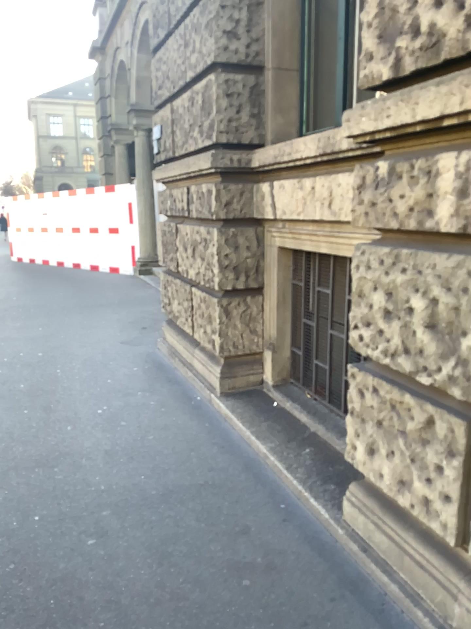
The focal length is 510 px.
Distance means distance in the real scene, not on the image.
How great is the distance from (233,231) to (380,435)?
6.81ft

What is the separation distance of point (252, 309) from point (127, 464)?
1409 millimetres

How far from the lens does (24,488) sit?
282 centimetres

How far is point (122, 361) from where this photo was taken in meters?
4.96

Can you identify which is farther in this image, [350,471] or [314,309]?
[314,309]

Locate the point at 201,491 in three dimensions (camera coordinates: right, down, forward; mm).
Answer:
(-177, 974, 2723)

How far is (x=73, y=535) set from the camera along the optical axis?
94.6 inches

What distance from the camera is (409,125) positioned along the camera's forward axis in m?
1.68

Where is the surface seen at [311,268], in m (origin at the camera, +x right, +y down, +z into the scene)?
(0.51, -0.26, 3.38)

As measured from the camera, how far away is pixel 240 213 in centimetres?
372

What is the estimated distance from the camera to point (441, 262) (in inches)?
64.4

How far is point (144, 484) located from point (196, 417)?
90 centimetres

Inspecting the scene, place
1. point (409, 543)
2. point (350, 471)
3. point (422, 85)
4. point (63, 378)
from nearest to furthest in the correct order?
point (422, 85) → point (409, 543) → point (350, 471) → point (63, 378)

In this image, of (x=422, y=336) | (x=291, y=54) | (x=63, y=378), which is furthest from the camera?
(x=63, y=378)

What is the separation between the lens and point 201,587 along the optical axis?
2037 mm

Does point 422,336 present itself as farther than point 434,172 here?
Yes

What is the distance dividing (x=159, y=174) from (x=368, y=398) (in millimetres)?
3275

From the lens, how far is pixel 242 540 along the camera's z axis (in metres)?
2.31

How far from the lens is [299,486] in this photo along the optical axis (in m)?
2.64

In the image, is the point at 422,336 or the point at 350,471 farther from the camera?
the point at 350,471

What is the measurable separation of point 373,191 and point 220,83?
208 cm

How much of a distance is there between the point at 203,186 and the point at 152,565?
105 inches

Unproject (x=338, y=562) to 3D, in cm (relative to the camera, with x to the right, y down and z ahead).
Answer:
(43, 106, 213)
